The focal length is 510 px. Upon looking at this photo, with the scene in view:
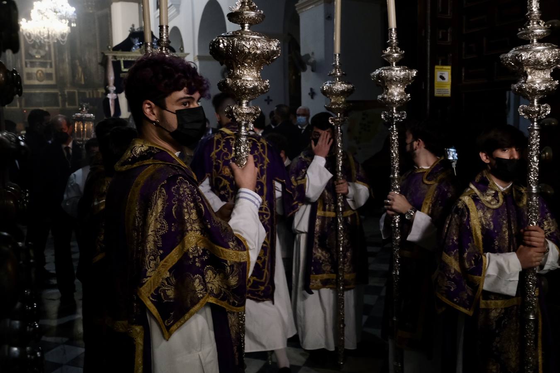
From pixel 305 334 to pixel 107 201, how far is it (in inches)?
96.0

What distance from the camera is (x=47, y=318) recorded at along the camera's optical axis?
4910mm

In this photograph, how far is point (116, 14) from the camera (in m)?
21.4

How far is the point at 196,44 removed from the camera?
14.2 metres

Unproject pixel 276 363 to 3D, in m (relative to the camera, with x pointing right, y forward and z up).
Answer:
(-0.03, 3.75, -1.32)

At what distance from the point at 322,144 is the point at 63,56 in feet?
72.7

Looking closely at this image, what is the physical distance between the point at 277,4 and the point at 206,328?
389 inches

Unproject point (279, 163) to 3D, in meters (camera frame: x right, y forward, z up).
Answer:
(0.00, 3.52, 0.16)

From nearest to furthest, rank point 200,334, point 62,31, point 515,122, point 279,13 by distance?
point 200,334 < point 515,122 < point 279,13 < point 62,31

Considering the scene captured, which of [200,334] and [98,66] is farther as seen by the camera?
[98,66]

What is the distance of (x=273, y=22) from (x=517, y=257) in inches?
363

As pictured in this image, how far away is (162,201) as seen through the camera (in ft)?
5.24

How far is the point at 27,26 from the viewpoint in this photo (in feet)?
64.4

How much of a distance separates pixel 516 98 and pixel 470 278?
2639mm

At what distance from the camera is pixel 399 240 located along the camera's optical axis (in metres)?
2.70

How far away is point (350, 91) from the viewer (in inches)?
125

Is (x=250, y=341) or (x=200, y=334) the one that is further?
(x=250, y=341)

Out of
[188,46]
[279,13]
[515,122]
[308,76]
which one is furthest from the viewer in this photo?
[188,46]

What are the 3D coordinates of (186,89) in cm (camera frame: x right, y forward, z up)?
(-32, 175, 34)

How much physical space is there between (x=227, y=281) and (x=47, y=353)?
311cm

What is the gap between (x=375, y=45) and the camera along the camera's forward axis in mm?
9039

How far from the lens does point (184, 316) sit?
1581 mm

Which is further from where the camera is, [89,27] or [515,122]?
[89,27]
